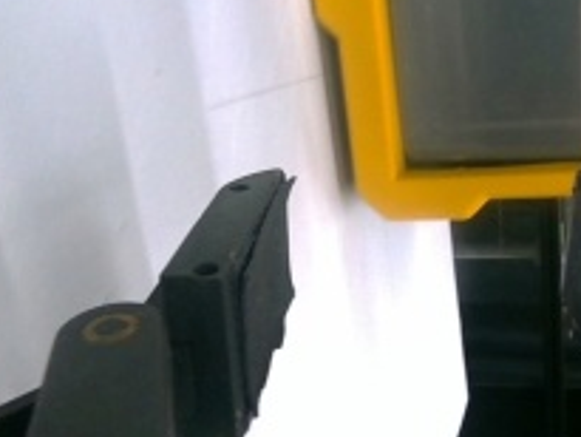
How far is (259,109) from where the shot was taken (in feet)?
0.614

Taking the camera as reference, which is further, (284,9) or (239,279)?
(284,9)

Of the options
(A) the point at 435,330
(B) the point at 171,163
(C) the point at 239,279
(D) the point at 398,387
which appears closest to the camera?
(C) the point at 239,279

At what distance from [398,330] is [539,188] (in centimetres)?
12.9

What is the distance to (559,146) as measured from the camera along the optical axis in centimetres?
20.6

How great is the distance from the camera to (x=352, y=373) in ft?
0.835

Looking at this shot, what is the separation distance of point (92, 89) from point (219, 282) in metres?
0.068

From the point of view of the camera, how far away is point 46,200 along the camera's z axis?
0.384ft

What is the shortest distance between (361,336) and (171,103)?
0.151 m

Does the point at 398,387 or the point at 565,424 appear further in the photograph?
the point at 565,424

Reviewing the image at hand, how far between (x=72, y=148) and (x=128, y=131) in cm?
1.7

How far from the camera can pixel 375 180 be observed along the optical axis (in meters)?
0.231

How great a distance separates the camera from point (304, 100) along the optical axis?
21.6 centimetres

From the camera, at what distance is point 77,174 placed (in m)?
0.124

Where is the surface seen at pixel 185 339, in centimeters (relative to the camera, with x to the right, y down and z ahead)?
(-1.3, 1.5, 7.8)

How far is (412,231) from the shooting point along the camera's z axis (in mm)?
346

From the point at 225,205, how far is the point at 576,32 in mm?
154

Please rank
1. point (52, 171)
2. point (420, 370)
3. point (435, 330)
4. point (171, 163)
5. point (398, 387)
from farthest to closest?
point (435, 330) > point (420, 370) > point (398, 387) > point (171, 163) > point (52, 171)

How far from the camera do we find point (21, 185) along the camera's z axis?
4.42 inches

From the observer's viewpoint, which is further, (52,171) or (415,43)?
(415,43)

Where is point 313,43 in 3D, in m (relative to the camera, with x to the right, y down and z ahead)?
(0.009, -0.063, 0.223)

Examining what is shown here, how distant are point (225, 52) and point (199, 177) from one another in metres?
0.037

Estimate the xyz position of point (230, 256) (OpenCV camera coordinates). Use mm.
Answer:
(-7, 5, 81)
